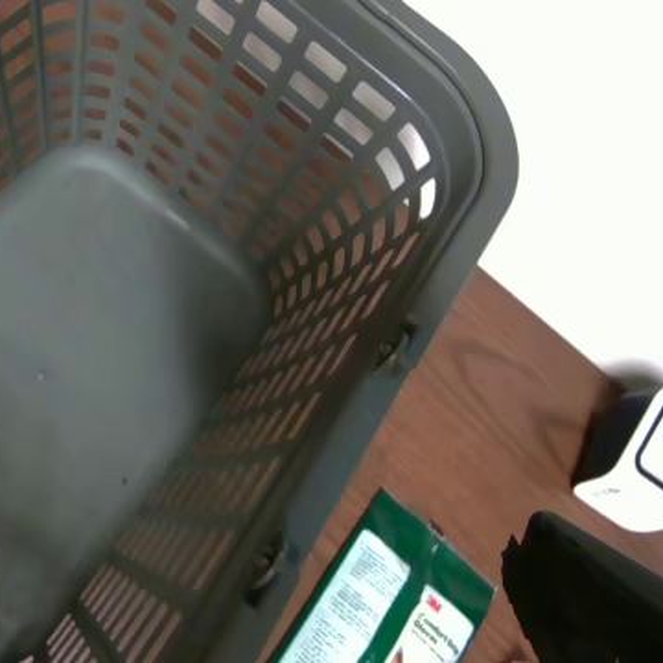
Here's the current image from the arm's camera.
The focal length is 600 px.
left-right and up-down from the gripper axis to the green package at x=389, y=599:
4 in right, 13 in down
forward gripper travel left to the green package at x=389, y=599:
11 in
